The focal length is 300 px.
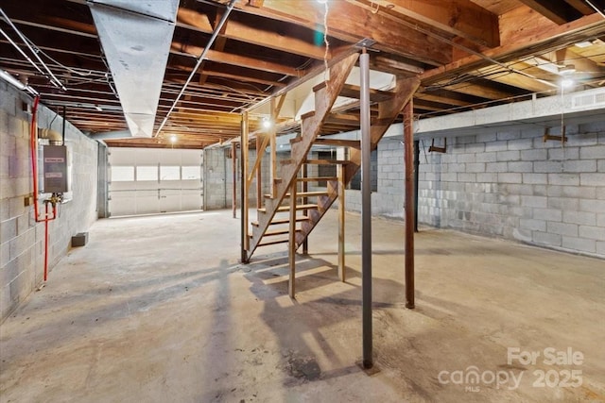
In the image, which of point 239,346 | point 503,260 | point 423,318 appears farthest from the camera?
point 503,260

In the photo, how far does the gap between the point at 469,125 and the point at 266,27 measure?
3.46m

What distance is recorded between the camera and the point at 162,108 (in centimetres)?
384

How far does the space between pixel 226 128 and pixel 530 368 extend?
5403mm

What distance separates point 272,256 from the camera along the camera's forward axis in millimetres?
4273

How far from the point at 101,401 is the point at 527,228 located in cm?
562

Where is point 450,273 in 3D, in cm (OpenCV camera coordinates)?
(173, 84, 348)

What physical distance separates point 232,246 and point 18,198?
2681 millimetres

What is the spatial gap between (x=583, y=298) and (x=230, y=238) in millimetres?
4754

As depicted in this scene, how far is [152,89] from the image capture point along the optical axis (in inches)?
85.6

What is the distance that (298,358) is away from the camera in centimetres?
191

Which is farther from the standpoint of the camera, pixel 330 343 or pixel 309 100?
pixel 309 100

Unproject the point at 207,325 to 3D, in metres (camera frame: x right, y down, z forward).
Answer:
(-0.74, 0.97, 2.33)

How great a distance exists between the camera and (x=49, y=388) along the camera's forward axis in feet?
5.38

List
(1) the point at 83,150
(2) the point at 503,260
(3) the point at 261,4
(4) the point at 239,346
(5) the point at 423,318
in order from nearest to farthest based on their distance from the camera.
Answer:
(3) the point at 261,4, (4) the point at 239,346, (5) the point at 423,318, (2) the point at 503,260, (1) the point at 83,150

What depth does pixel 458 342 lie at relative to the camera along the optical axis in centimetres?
208

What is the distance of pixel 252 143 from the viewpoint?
351 inches

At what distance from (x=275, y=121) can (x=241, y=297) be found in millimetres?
2004

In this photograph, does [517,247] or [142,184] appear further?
[142,184]

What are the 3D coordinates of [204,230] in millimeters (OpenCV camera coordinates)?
(-2022, 605, 6160)

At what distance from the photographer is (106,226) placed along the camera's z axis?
657 cm

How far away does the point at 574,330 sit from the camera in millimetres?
2201
